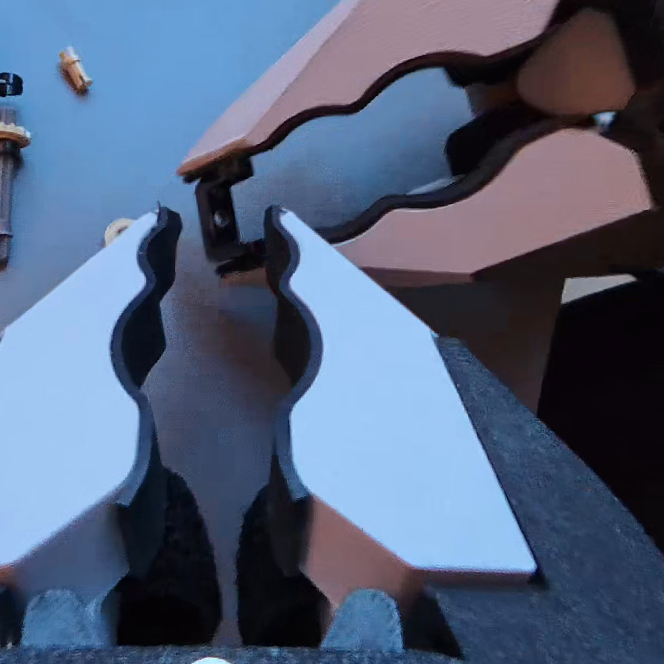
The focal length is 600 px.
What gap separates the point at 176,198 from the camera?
0.585 feet

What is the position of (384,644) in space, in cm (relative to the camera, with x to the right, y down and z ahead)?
(0.4, 2.9, 6.1)

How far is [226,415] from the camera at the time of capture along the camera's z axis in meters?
0.173

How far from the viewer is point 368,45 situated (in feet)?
0.449

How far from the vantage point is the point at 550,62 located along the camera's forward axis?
0.524 feet

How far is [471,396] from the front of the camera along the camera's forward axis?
0.300 feet

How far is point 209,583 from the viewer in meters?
0.158

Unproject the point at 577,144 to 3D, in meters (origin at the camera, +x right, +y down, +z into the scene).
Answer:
(0.053, -0.043, 0.143)

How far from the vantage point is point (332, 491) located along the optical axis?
0.244 feet

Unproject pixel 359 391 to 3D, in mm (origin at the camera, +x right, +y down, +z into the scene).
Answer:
(3, 8, 89)

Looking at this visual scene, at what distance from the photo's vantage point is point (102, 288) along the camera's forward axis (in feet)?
0.329

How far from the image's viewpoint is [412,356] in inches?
3.79
